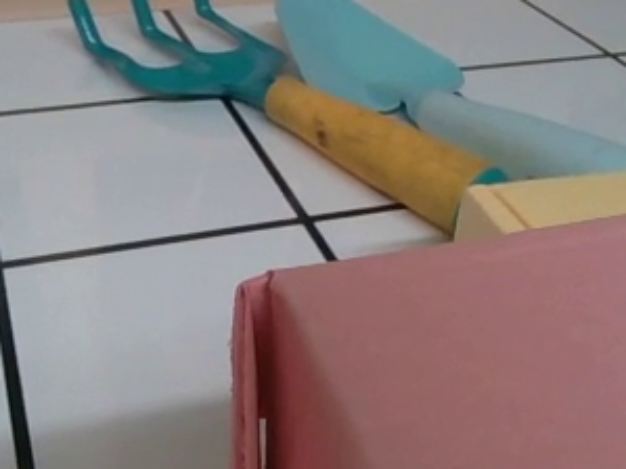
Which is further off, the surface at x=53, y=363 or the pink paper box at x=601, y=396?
The surface at x=53, y=363.
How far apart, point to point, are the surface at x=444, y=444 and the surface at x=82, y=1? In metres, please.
Roughly 0.343 m.
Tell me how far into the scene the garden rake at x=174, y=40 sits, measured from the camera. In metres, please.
Roughly 0.376 m.
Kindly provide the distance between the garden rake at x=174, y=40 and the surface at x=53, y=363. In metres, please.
Roughly 0.204 m.
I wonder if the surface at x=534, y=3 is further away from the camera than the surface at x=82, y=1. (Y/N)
Y.
